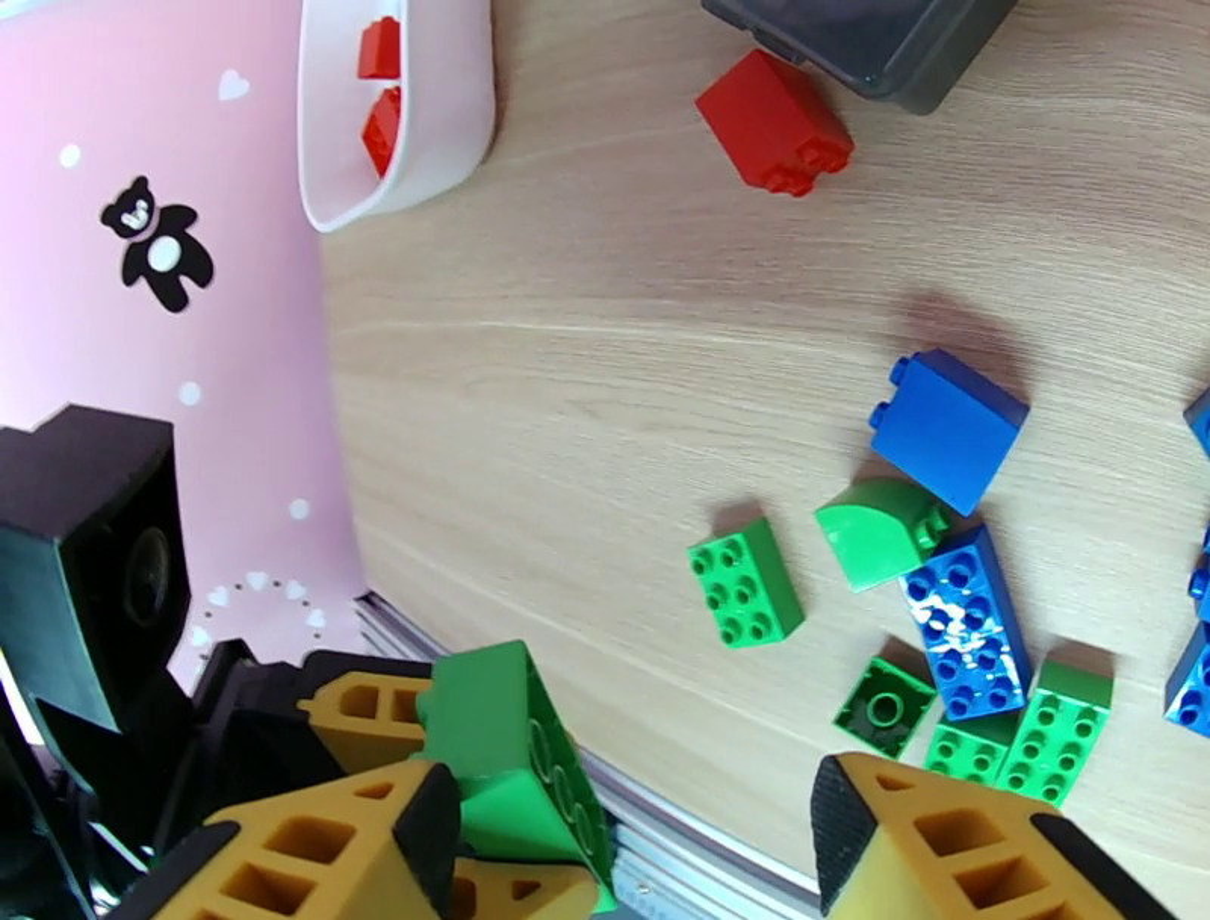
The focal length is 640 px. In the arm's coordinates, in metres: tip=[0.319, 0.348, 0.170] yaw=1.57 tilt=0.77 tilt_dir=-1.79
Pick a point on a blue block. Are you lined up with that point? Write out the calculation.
Blue block: pixel (947, 425)
Where the gripper would land, going straight down: (926, 533)
Gap right in the picture ≈ 0.003 m
Gap up in the picture ≈ 0.036 m
Picture right, in the arm's axes = (cos(yaw), sin(yaw)) = (cos(1.57), sin(1.57)) = (0.001, 1.000)
Picture up, in the arm's axes = (-sin(yaw), cos(yaw)) = (-1.000, 0.001)
Move = gap right × picture right + gap up × picture up = 0.003 × (0.001, 1.000) + 0.036 × (-1.000, 0.001) = (-0.036, 0.003) m
Target = tip + move = (0.319, 0.348) + (-0.036, 0.003) = (0.283, 0.351) m
Length of the move = √((-0.036)² + 0.003²) = 0.036 m
Lined up (within 0.02 m)? 0.036 ≥ 0.02, so no
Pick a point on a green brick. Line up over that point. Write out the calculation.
Green brick: pixel (1065, 716)
Where the gripper would land, going straight down: (926, 533)
Gap right in the picture ≈ 0.067 m
Gap up in the picture ≈ -0.055 m
Picture right, in the arm's axes = (cos(yaw), sin(yaw)) = (cos(1.57), sin(1.57)) = (0.001, 1.000)
Picture up, in the arm's axes = (-sin(yaw), cos(yaw)) = (-1.000, 0.001)
Move = gap right × picture right + gap up × picture up = 0.067 × (0.001, 1.000) + (-0.055) × (-1.000, 0.001) = (0.055, 0.067) m
Target = tip + move = (0.319, 0.348) + (0.055, 0.067) = (0.374, 0.415) m
Length of the move = √(0.055² + 0.067²) = 0.087 m
Lined up before moving (within 0.02 m)? 0.087 ≥ 0.02, so no
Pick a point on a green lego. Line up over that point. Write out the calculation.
Green lego: pixel (741, 572)
Where the gripper would land, going straight down: (926, 533)
Gap right in the picture ≈ -0.074 m
Gap up in the picture ≈ -0.040 m
Picture right, in the arm's axes = (cos(yaw), sin(yaw)) = (cos(1.57), sin(1.57)) = (0.001, 1.000)
Picture up, in the arm's axes = (-sin(yaw), cos(yaw)) = (-1.000, 0.001)
Move = gap right × picture right + gap up × picture up = -0.074 × (0.001, 1.000) + (-0.040) × (-1.000, 0.001) = (0.040, -0.074) m
Target = tip + move = (0.319, 0.348) + (0.040, -0.074) = (0.359, 0.274) m
Length of the move = √(0.040² + (-0.074)²) = 0.084 m
Lined up before moving (within 0.02 m)? 0.084 ≥ 0.02, so no
